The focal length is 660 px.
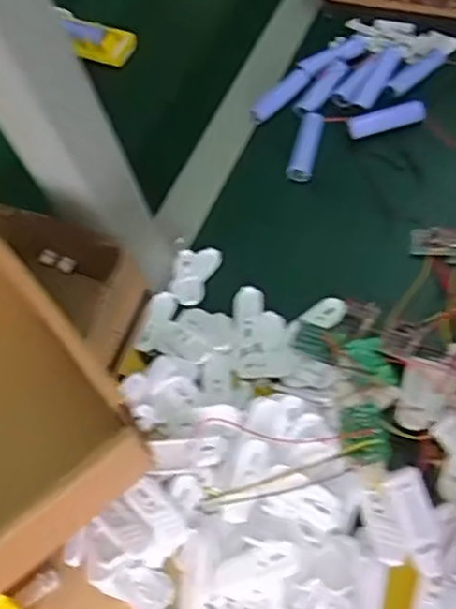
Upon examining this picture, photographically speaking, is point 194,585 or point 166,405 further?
point 166,405

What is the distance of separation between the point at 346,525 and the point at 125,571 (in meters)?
0.134

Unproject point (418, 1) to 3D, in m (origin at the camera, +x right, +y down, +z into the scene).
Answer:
(0.181, -0.287, 0.585)

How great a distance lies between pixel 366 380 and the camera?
44.7 cm

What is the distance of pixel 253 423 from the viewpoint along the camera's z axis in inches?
16.84

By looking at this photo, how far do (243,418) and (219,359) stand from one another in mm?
55

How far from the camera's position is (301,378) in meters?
0.457

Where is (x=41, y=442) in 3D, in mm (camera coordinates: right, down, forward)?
(-118, 86, 438)

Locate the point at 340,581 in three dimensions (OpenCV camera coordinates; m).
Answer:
(0.064, 0.152, 0.382)

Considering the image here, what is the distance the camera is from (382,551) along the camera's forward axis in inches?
15.47

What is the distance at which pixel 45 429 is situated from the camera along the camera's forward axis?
44.0 cm

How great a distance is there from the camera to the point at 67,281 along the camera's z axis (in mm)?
493

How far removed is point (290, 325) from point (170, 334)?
87mm

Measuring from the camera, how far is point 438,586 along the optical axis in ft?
1.279

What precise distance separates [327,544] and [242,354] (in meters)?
0.144

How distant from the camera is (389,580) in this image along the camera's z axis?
0.390m

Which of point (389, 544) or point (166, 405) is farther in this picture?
point (166, 405)

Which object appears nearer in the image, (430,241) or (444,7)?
(430,241)

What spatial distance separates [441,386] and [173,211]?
0.407 metres

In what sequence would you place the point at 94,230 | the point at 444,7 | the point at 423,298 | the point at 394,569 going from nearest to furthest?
the point at 394,569, the point at 94,230, the point at 423,298, the point at 444,7

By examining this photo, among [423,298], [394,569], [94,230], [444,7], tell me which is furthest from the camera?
[444,7]

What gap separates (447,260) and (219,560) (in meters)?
0.267

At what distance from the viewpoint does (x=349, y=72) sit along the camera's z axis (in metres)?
0.582
